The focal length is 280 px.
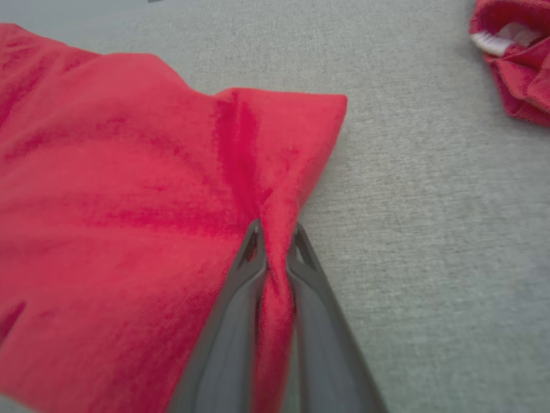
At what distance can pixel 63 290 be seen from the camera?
0.087 meters

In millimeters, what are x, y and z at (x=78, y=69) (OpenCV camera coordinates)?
(-95, -67, 131)

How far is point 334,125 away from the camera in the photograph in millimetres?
110

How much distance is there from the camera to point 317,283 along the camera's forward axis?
0.241ft

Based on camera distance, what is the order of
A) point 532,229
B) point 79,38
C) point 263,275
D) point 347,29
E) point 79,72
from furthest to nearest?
point 79,38
point 347,29
point 79,72
point 532,229
point 263,275

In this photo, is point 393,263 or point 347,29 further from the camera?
point 347,29

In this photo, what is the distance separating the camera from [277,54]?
6.92 inches

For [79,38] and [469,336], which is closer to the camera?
[469,336]

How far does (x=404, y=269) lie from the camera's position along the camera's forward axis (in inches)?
3.90

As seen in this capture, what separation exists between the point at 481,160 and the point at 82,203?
0.158 metres

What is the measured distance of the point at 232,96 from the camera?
11.5cm

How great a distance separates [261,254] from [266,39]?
0.540ft

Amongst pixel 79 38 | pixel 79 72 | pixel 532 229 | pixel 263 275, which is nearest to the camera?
pixel 263 275

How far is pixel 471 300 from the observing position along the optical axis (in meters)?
0.092

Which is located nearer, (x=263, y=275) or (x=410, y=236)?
(x=263, y=275)

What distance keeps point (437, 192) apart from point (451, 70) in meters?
0.082

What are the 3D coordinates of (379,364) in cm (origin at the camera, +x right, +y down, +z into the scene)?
(3.2, 4.8, 8.6)

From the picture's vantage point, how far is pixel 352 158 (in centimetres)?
12.5

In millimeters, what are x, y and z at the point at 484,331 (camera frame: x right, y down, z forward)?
(65, 39, 87)

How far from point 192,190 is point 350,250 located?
0.205ft

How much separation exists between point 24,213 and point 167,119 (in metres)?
0.063

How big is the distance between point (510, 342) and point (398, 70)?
0.441ft

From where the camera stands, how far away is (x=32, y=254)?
3.69 inches
